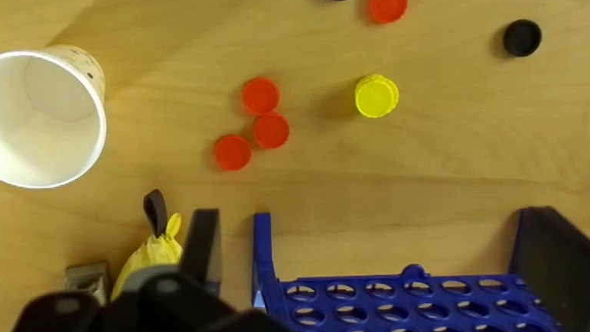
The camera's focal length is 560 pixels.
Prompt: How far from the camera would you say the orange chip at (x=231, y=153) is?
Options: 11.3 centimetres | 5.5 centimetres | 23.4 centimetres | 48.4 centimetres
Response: 48.4 centimetres

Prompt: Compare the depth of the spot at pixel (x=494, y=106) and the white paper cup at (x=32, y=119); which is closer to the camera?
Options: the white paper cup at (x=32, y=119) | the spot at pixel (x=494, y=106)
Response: the white paper cup at (x=32, y=119)

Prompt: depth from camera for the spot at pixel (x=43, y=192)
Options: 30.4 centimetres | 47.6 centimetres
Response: 47.6 centimetres

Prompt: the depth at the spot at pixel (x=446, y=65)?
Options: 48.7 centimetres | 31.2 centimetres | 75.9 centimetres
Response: 48.7 centimetres

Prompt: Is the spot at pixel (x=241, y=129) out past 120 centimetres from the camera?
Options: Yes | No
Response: No

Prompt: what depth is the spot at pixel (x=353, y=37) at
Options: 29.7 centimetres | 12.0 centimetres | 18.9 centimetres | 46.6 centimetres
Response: 46.6 centimetres

